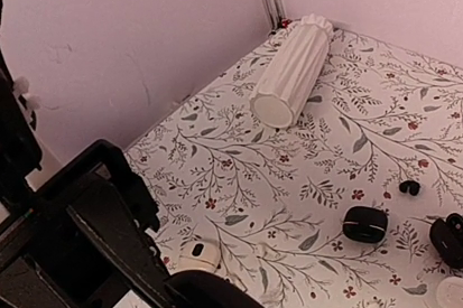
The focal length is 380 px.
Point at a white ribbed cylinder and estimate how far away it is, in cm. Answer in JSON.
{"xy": [281, 91], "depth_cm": 55.1}
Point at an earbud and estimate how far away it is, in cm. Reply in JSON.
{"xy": [409, 186], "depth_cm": 46.5}
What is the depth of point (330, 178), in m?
0.520
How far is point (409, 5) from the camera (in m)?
0.579
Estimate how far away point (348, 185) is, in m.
0.505
